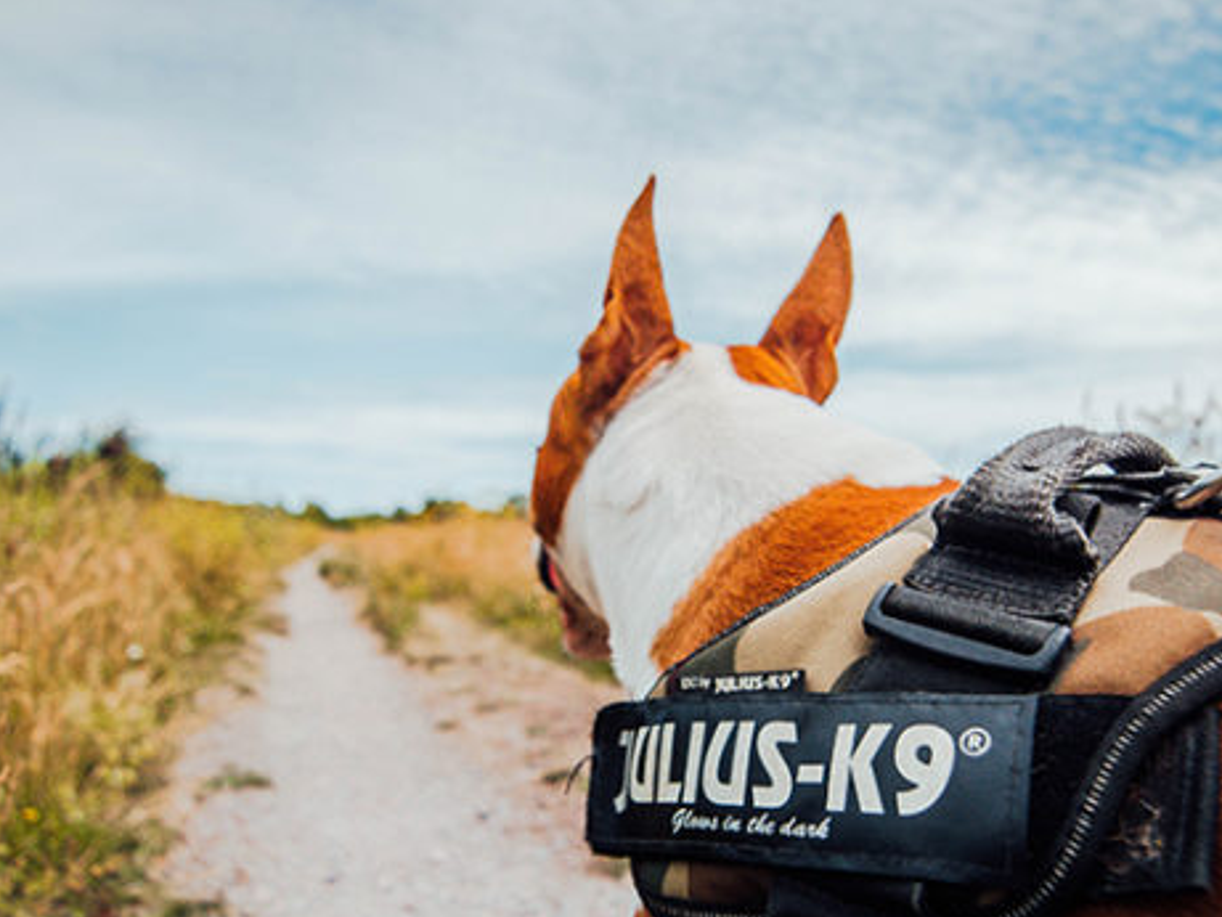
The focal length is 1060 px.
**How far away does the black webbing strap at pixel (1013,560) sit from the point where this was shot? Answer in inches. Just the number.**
10.8

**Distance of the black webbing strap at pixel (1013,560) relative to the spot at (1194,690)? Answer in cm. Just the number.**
5.8

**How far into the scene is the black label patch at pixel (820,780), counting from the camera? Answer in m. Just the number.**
0.269

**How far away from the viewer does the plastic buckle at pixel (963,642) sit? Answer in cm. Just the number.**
26.2

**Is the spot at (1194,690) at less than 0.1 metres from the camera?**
No

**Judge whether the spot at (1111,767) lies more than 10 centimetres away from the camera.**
Yes

